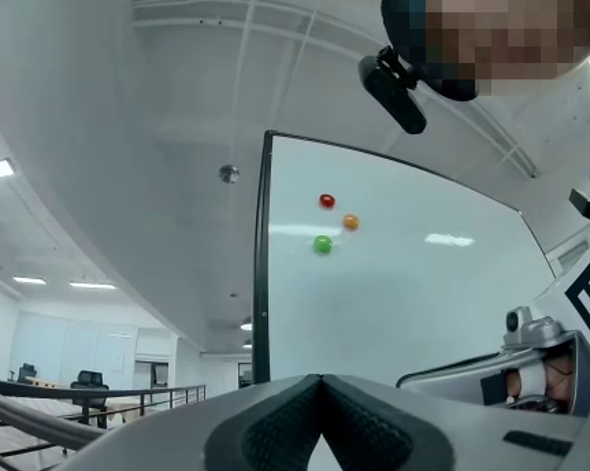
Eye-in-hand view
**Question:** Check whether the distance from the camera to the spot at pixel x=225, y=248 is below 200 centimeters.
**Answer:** No

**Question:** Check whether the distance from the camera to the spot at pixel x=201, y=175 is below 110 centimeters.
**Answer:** No

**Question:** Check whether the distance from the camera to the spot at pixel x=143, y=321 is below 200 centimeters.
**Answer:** No

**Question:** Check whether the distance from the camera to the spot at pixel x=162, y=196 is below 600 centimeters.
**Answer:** Yes

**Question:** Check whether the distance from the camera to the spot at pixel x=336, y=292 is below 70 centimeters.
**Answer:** Yes

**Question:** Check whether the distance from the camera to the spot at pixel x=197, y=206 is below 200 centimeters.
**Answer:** No

